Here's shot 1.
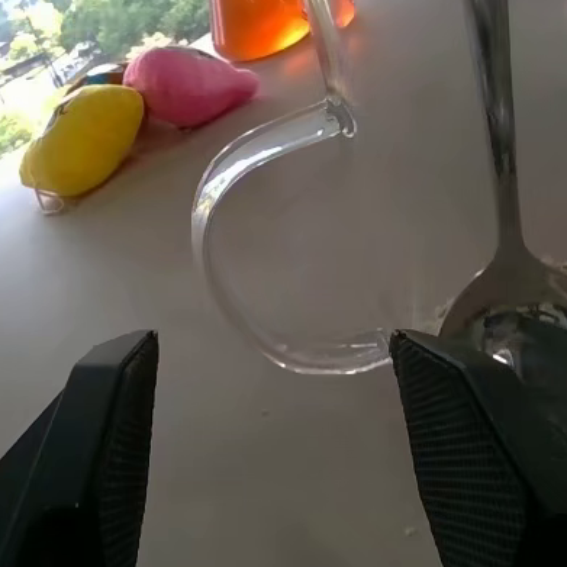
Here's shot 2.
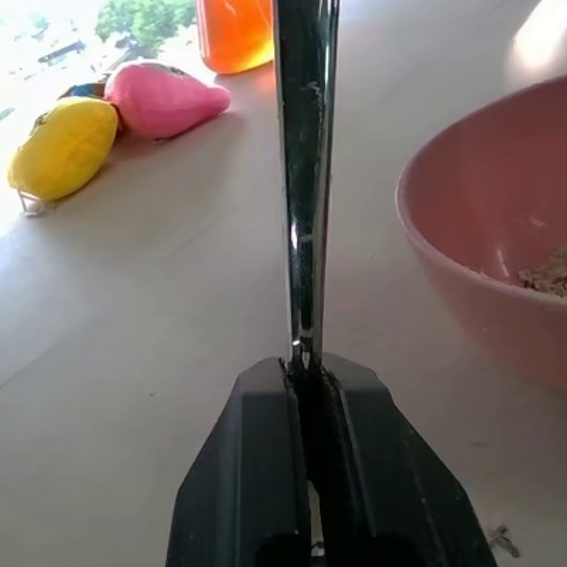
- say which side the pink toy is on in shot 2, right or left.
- left
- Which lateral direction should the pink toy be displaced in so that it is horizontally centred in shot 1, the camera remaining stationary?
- right
